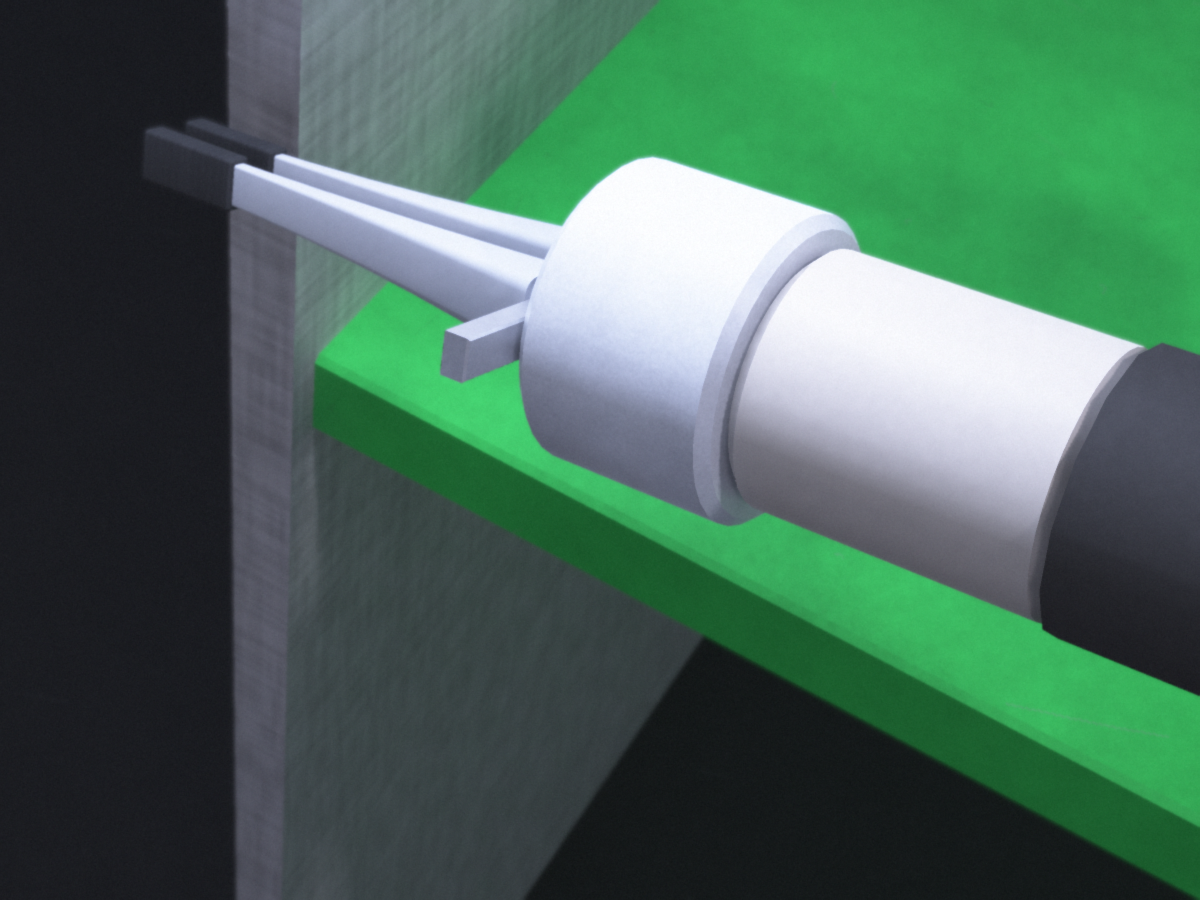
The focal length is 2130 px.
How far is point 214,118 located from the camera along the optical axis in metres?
1.593

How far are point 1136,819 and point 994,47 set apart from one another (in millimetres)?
282

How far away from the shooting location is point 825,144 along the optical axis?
25.66 inches

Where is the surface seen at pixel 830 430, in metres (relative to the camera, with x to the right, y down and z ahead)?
(0.041, -0.003, 0.375)

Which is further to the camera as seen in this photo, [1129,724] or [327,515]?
[327,515]

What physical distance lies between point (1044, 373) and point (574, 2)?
295 millimetres

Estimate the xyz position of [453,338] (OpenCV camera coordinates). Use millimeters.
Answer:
(-27, -20, 390)

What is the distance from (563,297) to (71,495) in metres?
1.009

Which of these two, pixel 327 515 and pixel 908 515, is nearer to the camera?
pixel 908 515

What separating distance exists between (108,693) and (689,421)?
36.85 inches

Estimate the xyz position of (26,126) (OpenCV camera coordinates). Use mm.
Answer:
(-421, -238, 1562)

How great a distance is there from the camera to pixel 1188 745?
52.2 centimetres

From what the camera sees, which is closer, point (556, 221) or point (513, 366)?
point (513, 366)

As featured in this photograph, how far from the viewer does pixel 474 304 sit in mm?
422

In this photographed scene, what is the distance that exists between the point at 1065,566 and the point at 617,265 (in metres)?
0.099

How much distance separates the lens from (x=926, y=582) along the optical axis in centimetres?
54.5

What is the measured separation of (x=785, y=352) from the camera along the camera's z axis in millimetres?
379

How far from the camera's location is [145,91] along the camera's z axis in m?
1.603

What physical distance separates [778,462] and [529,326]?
0.054 m

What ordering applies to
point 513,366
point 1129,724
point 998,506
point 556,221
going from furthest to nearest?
point 556,221 → point 513,366 → point 1129,724 → point 998,506

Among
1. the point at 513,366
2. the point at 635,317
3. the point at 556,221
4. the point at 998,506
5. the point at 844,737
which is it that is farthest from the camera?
the point at 844,737

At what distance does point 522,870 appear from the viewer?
116.1cm

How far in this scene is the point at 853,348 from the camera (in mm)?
375
